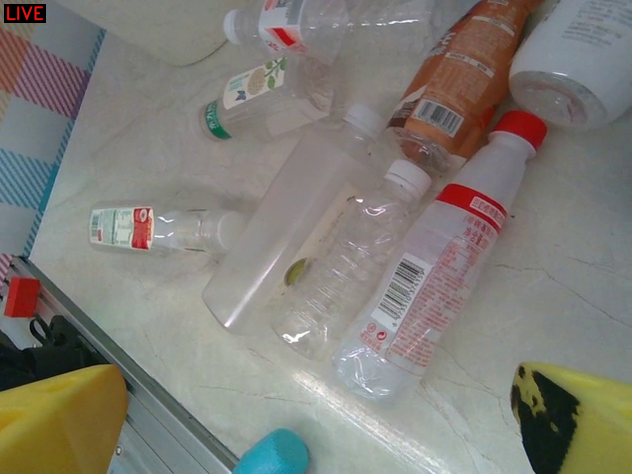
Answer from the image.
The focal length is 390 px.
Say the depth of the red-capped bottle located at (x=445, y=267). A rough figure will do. 226 mm
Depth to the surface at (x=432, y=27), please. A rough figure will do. 271 mm
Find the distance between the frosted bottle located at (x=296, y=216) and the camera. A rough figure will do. 291 mm
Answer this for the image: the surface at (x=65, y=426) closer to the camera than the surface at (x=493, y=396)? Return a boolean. true
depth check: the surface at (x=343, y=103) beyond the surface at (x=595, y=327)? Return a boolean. true
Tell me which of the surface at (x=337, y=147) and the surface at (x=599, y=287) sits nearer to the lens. the surface at (x=599, y=287)
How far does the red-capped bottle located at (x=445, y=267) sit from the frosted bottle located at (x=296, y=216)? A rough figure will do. 115 mm
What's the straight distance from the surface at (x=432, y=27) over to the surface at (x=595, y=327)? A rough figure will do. 222 mm
